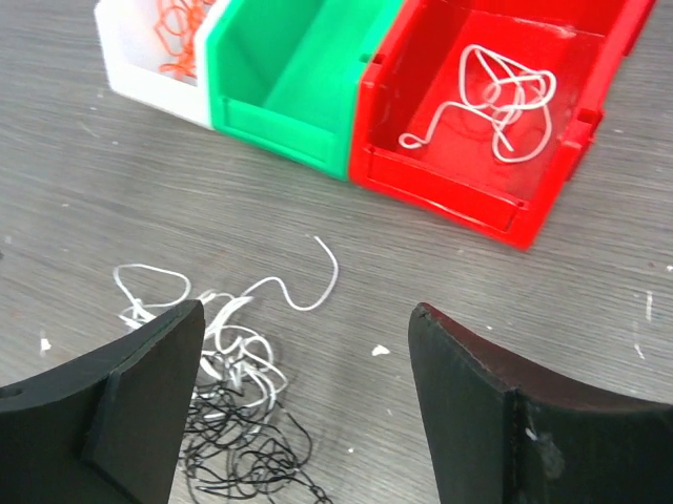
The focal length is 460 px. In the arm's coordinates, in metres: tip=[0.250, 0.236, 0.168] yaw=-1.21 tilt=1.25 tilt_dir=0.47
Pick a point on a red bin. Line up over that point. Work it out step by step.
Red bin: at (569, 37)
Spot straight below the gripper: (385, 367)
Error right in the picture ≈ 0.142 m
Error up in the picture ≈ 0.215 m
Picture right, in the arm's axes = (cos(yaw), sin(yaw)) = (cos(-1.21), sin(-1.21)) = (0.353, -0.936)
Picture up, in the arm's axes = (-sin(yaw), cos(yaw)) = (0.936, 0.353)
Move = error right · picture right + error up · picture up = 0.142 · (0.353, -0.936) + 0.215 · (0.936, 0.353) = (0.251, -0.057) m
Target = tip + move = (0.250, 0.236) + (0.251, -0.057) = (0.501, 0.179) m
Length of the move = √(0.251² + (-0.057)²) = 0.257 m
Lined up to begin with (within 0.02 m)? 0.257 ≥ 0.02, so no
